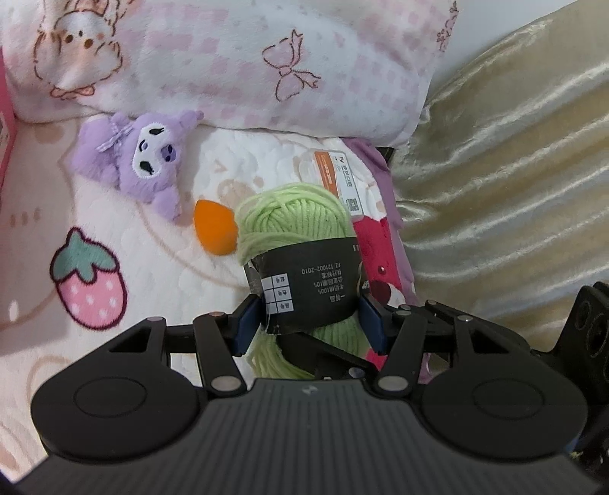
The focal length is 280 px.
Q1. Could you estimate how far the shiny beige curtain at (506, 171) is from the camera (cm)? Answer in a sentence.
A1. The camera is 54.6 centimeters from the shiny beige curtain at (506, 171).

Q2. Measure how much further back the orange egg-shaped sponge at (213, 229) is relative to the purple plush toy at (147, 160). Measure in cm. Tell me briefly.
A2. Just about 3.3 centimeters.

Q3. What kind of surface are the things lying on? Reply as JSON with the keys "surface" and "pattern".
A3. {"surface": "quilted fabric, like bedding", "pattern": "pale background with a pink strawberry and other cute designs"}

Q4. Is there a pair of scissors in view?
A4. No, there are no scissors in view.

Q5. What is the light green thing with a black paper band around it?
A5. A skein of yarn

Q6. Farther one, the point at (220, 118) or the blanket at (88, 274)? Tell me briefly.
A6. That would be the point at (220, 118).

